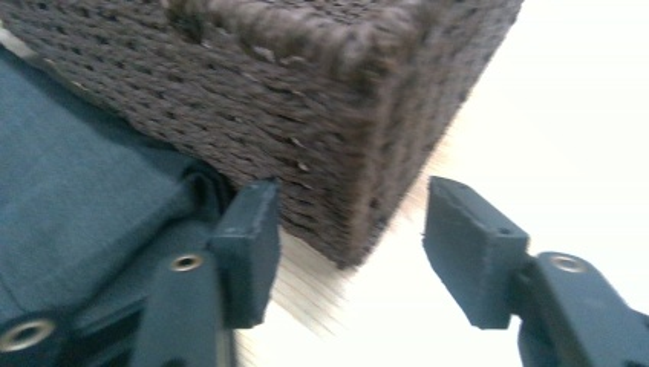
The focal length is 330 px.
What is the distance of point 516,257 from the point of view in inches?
2.68

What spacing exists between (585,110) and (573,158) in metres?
0.04

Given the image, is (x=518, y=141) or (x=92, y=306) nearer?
(x=92, y=306)

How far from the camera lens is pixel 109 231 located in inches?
5.82

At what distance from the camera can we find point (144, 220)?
149mm

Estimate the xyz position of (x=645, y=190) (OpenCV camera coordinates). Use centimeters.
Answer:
(17.0, 0.4, 17.5)

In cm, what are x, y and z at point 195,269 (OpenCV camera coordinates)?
(-2.5, 1.7, 6.5)

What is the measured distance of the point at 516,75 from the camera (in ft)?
0.73

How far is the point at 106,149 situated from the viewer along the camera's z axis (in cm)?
17.2

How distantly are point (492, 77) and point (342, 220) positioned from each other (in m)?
0.17

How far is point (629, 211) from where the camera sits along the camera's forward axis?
0.17 metres

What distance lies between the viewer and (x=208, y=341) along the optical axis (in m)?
0.05

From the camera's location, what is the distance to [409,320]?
0.15 metres

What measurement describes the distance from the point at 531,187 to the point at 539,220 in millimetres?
20

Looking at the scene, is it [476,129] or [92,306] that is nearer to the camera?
[92,306]

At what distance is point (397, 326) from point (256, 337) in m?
0.07
